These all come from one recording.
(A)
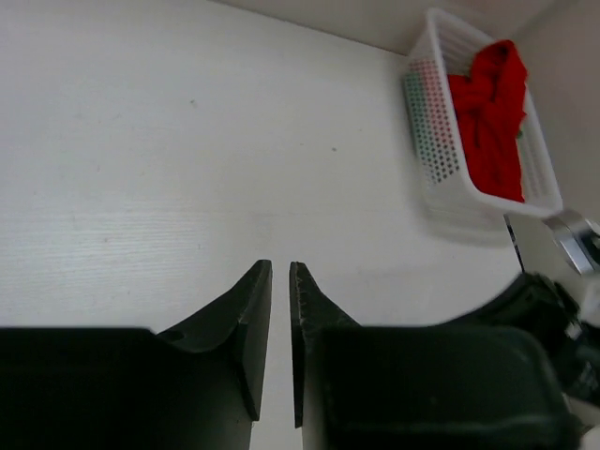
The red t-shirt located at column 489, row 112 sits 24 in from the camera.
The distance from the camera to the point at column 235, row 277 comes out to 16 in.
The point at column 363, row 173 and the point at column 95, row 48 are 15 in apart.
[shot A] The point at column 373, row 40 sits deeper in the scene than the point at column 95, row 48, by 10 in.
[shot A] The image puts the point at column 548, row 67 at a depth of 26 in.
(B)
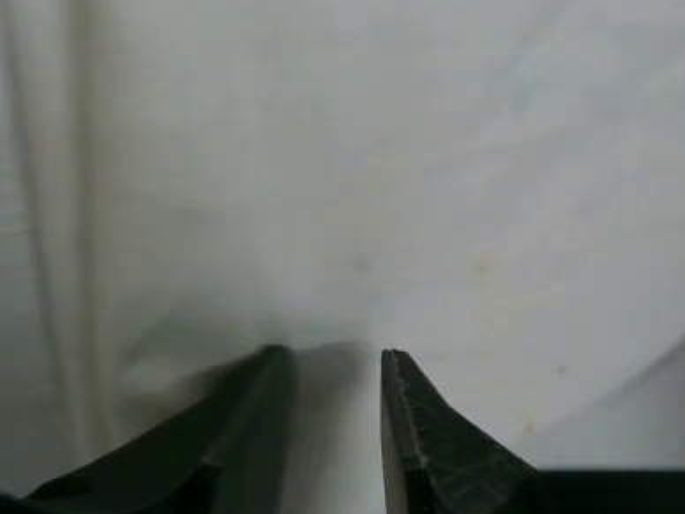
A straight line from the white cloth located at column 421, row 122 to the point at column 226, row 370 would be 3 in long.
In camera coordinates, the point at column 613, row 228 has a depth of 9 in.
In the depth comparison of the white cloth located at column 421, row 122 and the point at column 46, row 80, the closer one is the point at column 46, row 80.
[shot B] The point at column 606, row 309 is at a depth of 10 in.
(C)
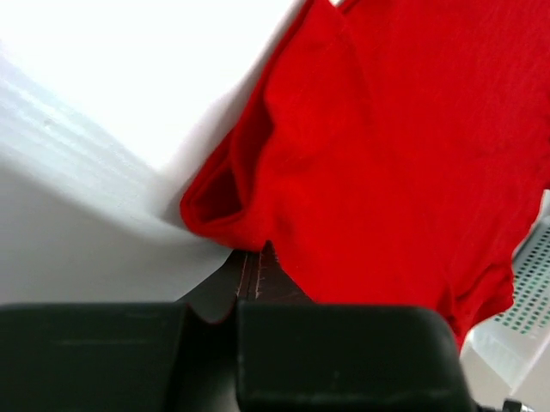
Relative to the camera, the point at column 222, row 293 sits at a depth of 3 in.
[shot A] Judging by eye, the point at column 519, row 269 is 27 in from the camera.
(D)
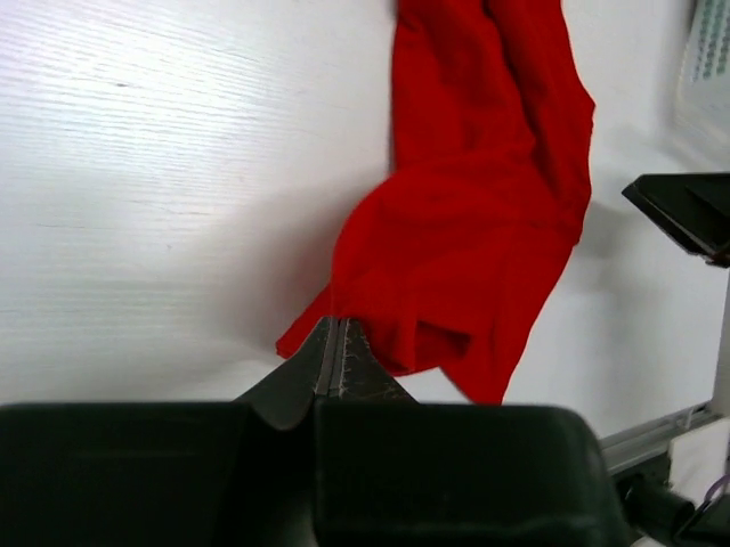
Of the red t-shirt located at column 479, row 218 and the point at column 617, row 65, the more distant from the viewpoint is the point at column 617, row 65.
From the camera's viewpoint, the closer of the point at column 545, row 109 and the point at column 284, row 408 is the point at column 284, row 408.
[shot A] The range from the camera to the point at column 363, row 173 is 22 in.
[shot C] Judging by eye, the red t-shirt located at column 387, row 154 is 7 in from the camera.
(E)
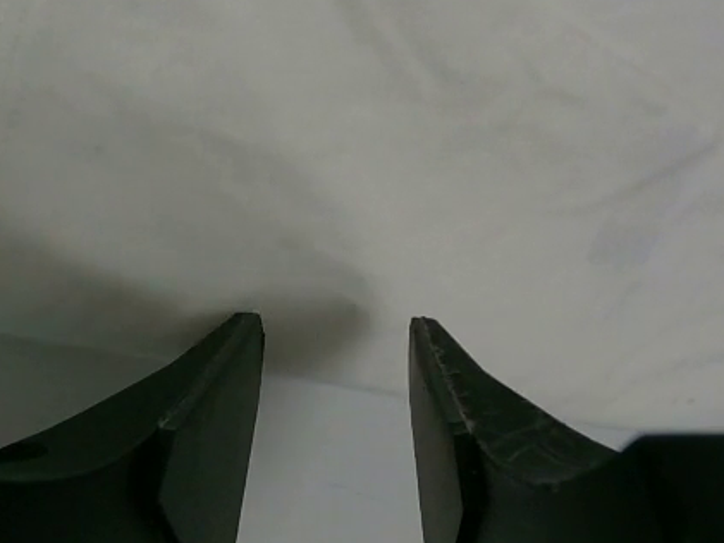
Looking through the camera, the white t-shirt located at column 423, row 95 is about 6 in away.
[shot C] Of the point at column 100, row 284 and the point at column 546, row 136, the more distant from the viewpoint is the point at column 546, row 136.
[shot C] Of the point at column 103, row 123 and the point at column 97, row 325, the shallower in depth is the point at column 97, row 325.
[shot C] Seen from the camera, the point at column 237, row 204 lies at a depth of 5 in.
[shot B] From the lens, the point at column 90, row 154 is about 4 in away.
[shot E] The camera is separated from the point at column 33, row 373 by 5 in.
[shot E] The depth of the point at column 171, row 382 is 4 in.
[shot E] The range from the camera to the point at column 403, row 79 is 6 in.
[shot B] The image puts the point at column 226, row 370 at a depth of 6 in.
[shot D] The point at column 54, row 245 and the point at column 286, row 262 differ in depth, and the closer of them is the point at column 54, row 245.
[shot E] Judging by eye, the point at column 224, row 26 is 5 in from the camera.
